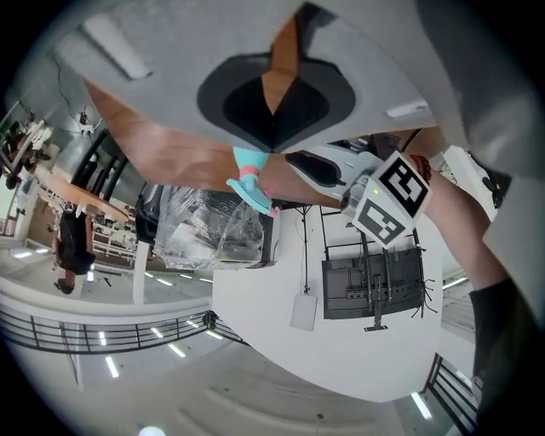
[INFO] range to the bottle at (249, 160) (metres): 0.187
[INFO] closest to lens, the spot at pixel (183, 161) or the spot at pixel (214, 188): spot at pixel (183, 161)
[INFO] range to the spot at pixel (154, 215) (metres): 0.943
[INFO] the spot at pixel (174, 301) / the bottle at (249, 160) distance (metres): 4.372
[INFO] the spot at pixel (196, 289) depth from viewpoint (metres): 3.835
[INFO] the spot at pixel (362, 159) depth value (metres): 0.112
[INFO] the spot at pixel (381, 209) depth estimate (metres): 0.102
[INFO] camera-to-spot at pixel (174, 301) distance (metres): 2.706
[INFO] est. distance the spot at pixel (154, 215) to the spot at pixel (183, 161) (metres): 1.011
